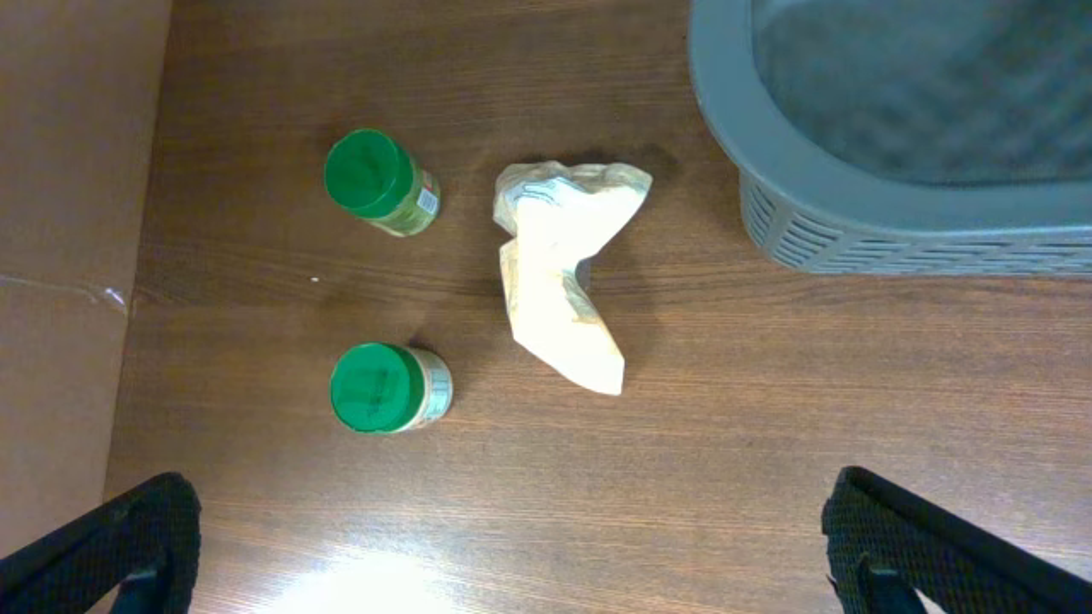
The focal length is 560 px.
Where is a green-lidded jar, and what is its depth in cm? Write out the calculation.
Location: (381, 186)
Opposite edges: (334, 146), (428, 224)
Size in the image = √((428 − 334)² + (224 − 146)²) = 122 px
True size ≈ 9.8 cm
Distance from the camera = focal length × true size ÷ size in the image = 560 × 9.8 ÷ 122 = 45.0 cm
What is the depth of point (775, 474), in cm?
40.6
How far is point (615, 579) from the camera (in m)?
0.421
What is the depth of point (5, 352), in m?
0.460
